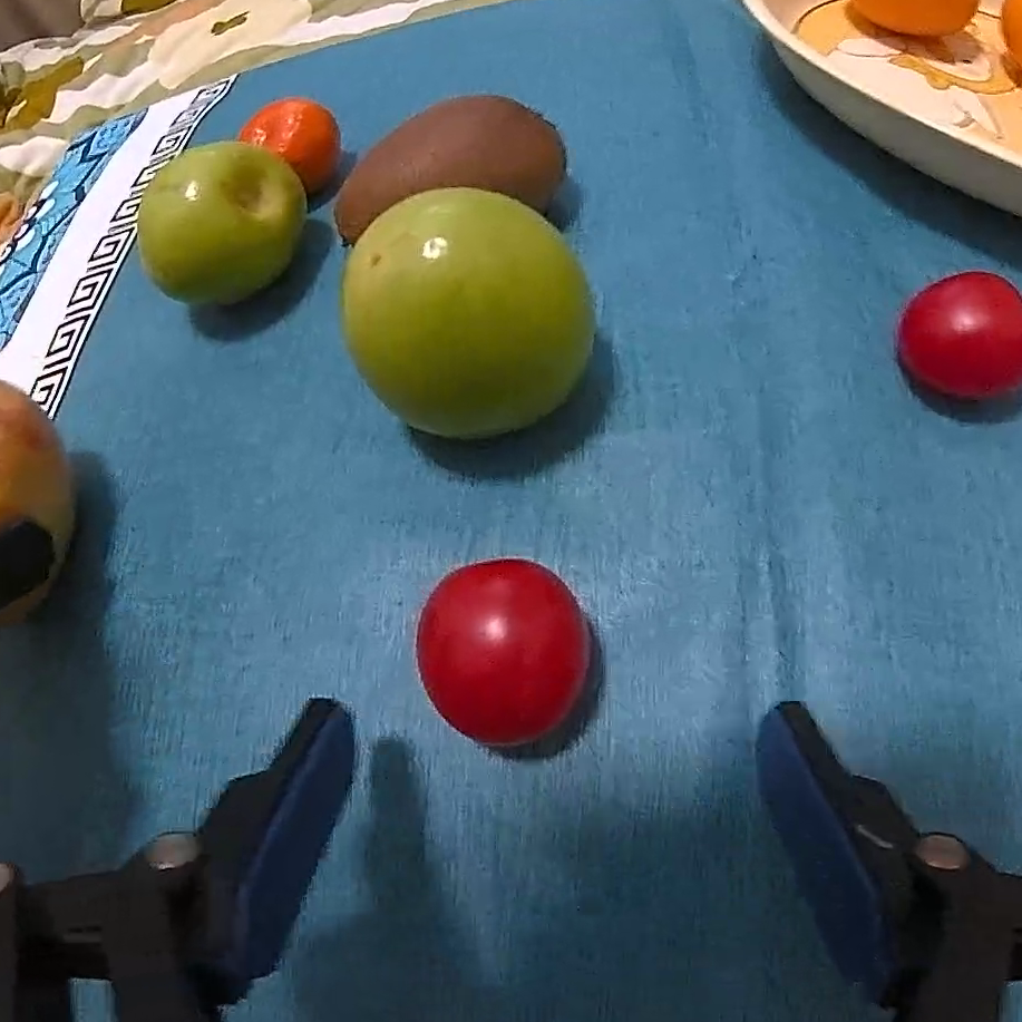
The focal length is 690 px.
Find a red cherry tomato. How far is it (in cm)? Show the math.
Location: (503, 646)
Opposite edges: (482, 563), (526, 741)
Size in pixels = √((526 - 482)² + (741 - 563)²) = 183 px
Physical size ≈ 3.2 cm
Depth = focal length · physical size / size in pixels = 690 · 3.2 / 183 = 12.1 cm
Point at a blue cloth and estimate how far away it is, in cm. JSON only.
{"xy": [558, 989], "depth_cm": 10.9}
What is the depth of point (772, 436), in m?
0.14
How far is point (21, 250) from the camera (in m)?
0.25
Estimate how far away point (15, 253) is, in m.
0.25
